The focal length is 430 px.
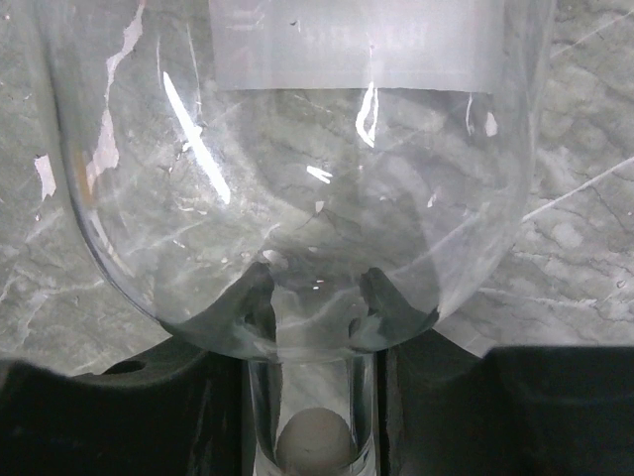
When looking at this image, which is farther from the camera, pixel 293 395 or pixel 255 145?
pixel 293 395

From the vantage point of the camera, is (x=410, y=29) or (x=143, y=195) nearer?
(x=410, y=29)

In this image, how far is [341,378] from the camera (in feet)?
0.520

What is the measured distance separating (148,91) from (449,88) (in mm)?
94

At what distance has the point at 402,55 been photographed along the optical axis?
121mm

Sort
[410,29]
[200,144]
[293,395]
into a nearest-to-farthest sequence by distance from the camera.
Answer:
[410,29] → [200,144] → [293,395]

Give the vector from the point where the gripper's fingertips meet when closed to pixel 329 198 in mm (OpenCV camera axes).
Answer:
(3, -30, -16)

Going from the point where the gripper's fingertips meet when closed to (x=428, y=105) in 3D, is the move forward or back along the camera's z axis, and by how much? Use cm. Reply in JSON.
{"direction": "back", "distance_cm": 2.5}

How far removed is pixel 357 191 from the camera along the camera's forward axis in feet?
0.433

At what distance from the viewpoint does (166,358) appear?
0.266 feet

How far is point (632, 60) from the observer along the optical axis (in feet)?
0.378

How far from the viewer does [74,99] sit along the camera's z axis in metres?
0.145

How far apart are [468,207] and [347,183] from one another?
0.039 meters

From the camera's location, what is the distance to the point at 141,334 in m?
0.174

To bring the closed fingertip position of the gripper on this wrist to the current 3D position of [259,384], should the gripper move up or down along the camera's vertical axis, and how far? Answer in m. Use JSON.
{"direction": "down", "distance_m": 0.022}

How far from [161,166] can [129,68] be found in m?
0.032

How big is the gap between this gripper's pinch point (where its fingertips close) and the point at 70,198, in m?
0.096

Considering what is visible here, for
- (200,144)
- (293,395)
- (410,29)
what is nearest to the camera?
(410,29)

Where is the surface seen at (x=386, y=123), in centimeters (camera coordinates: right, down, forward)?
(2.1, -3.4, 12.7)

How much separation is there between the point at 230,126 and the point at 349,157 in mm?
38

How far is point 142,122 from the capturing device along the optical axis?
0.143 metres

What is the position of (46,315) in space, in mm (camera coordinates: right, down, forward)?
(-110, 32, 179)

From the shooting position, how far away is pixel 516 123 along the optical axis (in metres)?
0.124

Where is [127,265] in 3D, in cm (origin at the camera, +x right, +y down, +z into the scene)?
(-7.0, 1.0, 16.1)

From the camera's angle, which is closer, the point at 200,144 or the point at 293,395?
the point at 200,144

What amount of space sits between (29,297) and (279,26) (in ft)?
0.478

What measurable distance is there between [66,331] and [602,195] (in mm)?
204
